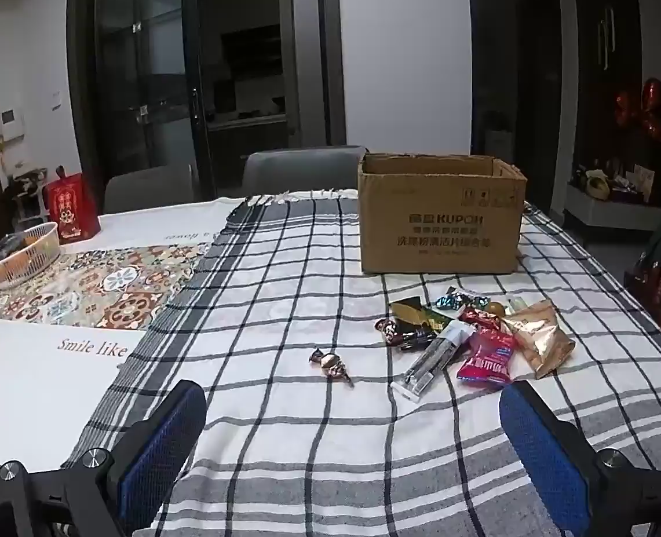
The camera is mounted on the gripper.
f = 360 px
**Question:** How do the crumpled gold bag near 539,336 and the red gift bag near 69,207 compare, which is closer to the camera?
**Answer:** The crumpled gold bag.

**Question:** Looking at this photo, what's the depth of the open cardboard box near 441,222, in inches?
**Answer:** 18.3 in.

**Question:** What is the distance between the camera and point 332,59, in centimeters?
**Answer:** 140.3 cm.

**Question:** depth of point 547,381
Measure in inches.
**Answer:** 11.9 in.

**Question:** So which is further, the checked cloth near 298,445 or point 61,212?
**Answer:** Point 61,212.

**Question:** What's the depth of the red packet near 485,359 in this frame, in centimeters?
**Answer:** 31.4 cm.

